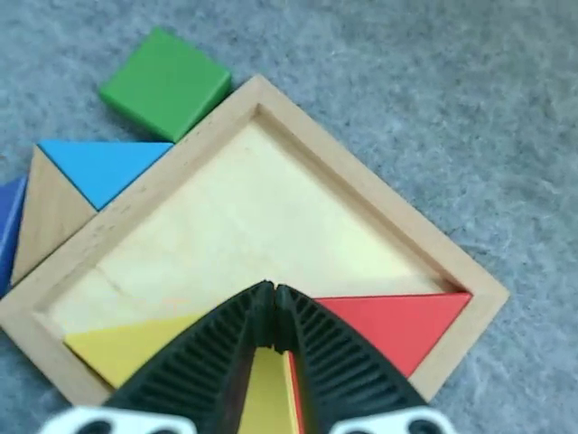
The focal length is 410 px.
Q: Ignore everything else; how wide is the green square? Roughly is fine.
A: Looks like 3 cm.
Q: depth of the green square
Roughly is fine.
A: About 15 cm.
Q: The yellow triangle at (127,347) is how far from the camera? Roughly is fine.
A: It's roughly 12 cm from the lens.
